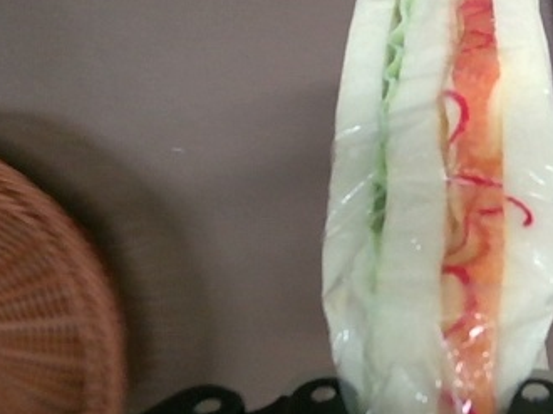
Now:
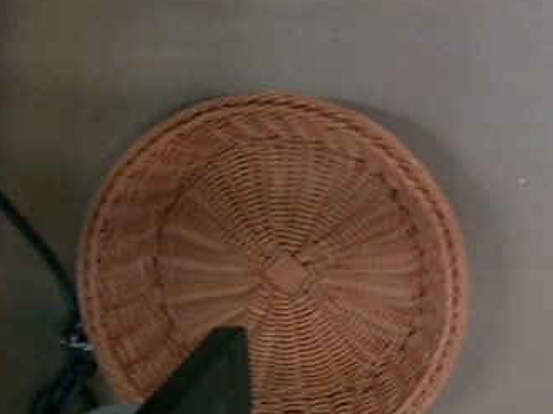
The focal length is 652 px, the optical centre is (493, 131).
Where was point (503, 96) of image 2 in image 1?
[120, 53]
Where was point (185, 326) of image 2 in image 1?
out of view
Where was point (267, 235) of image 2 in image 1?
out of view
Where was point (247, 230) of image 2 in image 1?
out of view
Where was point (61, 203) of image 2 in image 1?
out of view
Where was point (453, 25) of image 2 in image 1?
out of view
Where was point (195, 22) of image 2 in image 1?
out of view
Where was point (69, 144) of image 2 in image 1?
out of view
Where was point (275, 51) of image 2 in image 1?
out of view
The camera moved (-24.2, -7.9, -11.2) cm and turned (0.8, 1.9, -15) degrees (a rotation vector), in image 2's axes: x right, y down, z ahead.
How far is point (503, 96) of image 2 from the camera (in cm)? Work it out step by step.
In image 1: (120, 53)
Lens distortion: small
Without the rotation = (120, 53) rotated by (-0.8, -1.9, 15) degrees = (125, -37)
Disparity in x = 125 − 503 = -378 px
Pixels from centre = 125 − 493 = -368 px
Depth = (focal length × move right − pixels from centre × move ahead) ÷ disparity = (652 × (-24.2) − (-368) × (-11.2)) ÷ (-378) = (-15778.4 − 4121.6) ÷ (-378) = -19900 ÷ (-378) = 52.6 cm
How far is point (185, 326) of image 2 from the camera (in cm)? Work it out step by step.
In image 1: out of view, so can't triangulate
Depth by eye ≈ 52.6 cm
